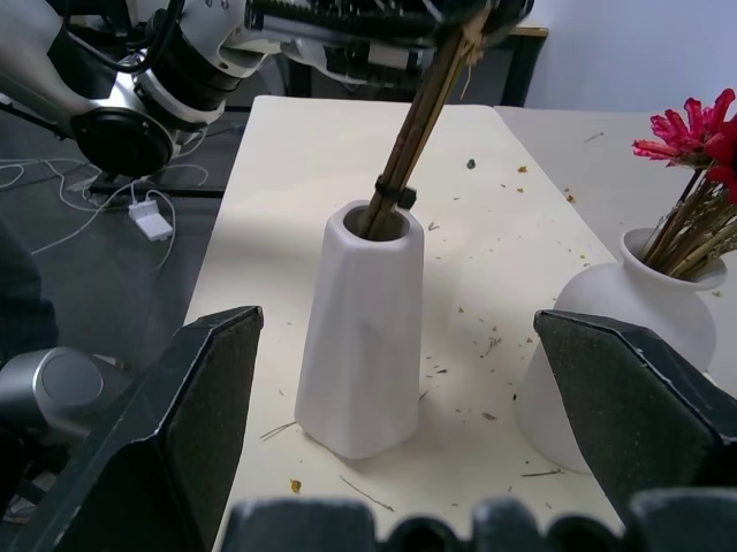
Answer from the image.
Width of the rounded white vase at pixel [359, 378] please.

about 5.5 cm

How far away from the viewer does the rounded white vase at pixel [359, 378] sit?

about 22.2 cm

